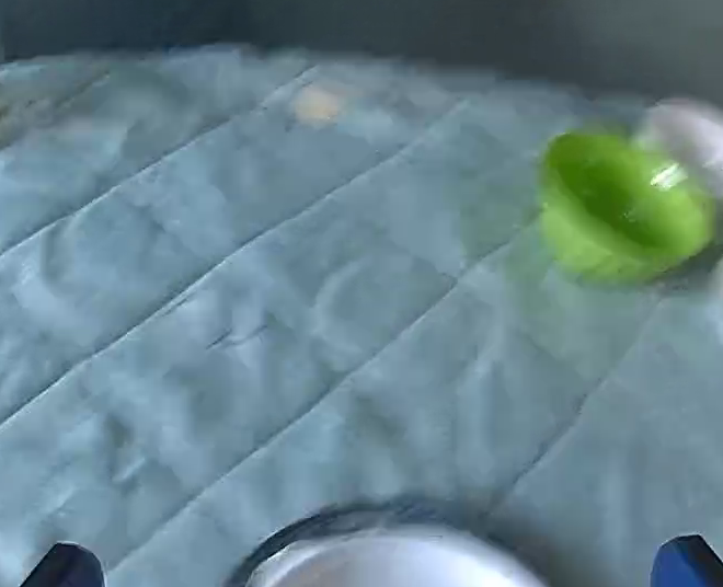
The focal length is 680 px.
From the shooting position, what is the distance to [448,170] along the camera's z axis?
18.97 inches

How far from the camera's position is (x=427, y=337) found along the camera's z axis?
1.256 feet

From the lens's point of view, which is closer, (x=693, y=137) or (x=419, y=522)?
(x=419, y=522)

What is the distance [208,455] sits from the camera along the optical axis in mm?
318

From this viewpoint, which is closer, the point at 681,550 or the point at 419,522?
the point at 681,550

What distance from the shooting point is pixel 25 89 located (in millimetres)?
481

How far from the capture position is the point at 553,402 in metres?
0.365

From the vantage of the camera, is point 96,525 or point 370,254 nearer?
point 96,525

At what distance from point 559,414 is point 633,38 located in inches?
21.50

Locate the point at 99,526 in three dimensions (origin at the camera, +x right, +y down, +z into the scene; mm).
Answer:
(-123, 107, 285)

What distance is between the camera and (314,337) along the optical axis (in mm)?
372

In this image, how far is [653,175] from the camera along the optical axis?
0.453 m

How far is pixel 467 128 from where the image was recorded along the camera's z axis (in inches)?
20.02

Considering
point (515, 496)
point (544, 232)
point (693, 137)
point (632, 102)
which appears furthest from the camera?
point (632, 102)

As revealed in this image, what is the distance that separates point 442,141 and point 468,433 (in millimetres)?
242

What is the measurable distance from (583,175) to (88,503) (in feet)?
1.243

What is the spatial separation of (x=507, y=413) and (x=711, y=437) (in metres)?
0.134

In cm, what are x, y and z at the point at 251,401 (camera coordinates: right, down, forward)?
(-5.7, 5.5, 34.1)

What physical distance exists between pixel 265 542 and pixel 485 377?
156 mm

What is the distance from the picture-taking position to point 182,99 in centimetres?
49.3

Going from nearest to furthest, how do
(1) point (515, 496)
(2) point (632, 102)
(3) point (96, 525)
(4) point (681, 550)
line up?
(4) point (681, 550), (3) point (96, 525), (1) point (515, 496), (2) point (632, 102)

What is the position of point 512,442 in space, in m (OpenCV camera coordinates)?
(0.080, 0.079, 0.345)

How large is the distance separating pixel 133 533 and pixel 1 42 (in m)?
0.556
